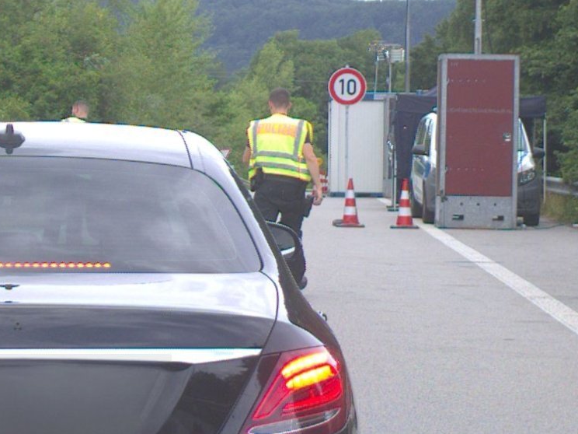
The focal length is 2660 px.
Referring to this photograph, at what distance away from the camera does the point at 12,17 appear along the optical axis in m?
51.9

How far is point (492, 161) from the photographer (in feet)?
136

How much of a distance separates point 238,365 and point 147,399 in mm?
265

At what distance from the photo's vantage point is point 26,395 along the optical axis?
6.20m

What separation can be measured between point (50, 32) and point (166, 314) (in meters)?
55.7

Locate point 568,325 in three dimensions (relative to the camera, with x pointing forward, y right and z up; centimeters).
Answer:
(2007, 209, -81)

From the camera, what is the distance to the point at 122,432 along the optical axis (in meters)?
6.23

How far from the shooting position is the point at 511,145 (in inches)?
1632

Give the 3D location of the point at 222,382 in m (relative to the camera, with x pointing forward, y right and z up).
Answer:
(6.24, -0.16, -0.38)

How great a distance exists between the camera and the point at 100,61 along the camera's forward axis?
2394 inches

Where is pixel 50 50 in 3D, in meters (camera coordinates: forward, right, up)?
(60.61, -5.45, 3.78)

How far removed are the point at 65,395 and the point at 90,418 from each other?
10 centimetres

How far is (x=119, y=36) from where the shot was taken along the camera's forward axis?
208 ft

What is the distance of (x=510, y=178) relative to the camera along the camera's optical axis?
136 ft

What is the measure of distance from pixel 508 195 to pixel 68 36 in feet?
71.0

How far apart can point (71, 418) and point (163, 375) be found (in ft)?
0.95

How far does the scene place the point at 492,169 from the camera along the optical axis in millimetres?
41472
